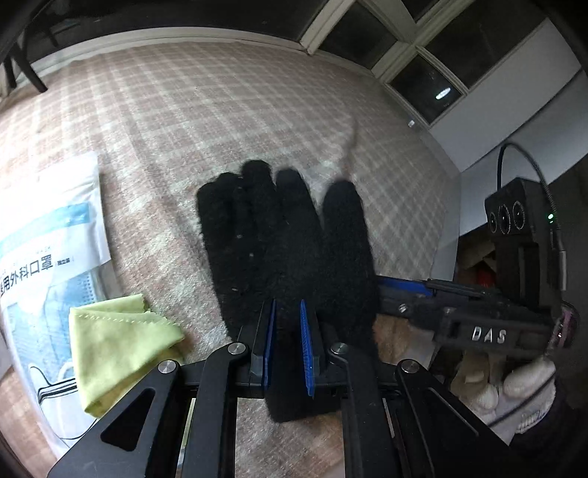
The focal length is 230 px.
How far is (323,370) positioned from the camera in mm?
70

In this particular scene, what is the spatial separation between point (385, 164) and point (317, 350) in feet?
1.371

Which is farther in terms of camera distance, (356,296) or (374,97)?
(374,97)

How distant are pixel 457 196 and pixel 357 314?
787 millimetres

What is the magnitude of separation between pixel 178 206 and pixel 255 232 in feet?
0.237

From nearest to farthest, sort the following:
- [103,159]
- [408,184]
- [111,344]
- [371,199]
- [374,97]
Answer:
[111,344] → [103,159] → [371,199] → [408,184] → [374,97]

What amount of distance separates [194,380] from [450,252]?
0.498m

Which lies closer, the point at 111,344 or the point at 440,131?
the point at 111,344

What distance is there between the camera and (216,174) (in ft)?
0.668

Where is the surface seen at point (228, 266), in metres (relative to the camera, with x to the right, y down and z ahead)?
(-0.045, 0.019, 0.152)

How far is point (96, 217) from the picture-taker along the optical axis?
0.120 m

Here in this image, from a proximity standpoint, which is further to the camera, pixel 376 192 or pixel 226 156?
pixel 376 192

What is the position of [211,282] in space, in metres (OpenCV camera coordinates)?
(-0.060, 0.031, 0.156)

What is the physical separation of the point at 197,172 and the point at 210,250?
0.086 m

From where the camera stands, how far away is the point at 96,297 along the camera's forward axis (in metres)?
0.099

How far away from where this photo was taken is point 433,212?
436 millimetres

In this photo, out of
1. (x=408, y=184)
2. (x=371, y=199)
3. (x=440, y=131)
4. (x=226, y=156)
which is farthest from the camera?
(x=440, y=131)

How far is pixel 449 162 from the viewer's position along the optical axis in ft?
2.958

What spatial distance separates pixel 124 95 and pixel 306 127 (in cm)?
27.2

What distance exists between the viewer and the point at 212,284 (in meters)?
0.154

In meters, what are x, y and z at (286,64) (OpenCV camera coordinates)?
(-0.017, -0.443, 0.455)

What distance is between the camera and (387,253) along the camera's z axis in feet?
0.911

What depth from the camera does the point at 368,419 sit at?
45mm
